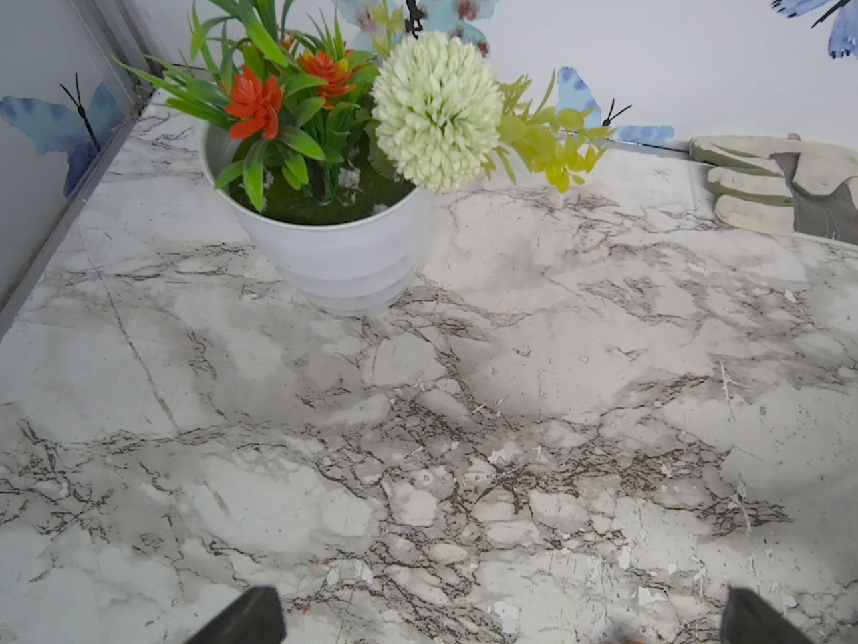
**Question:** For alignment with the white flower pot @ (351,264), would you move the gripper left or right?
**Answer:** left

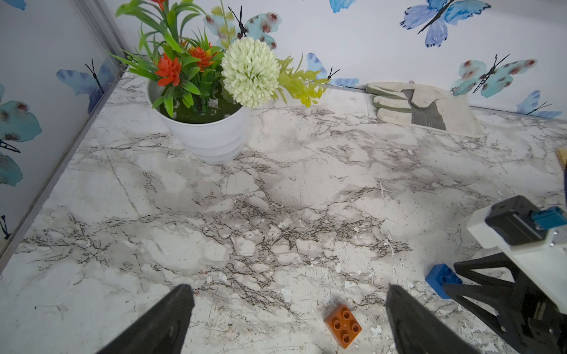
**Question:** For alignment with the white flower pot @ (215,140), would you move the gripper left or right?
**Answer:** left

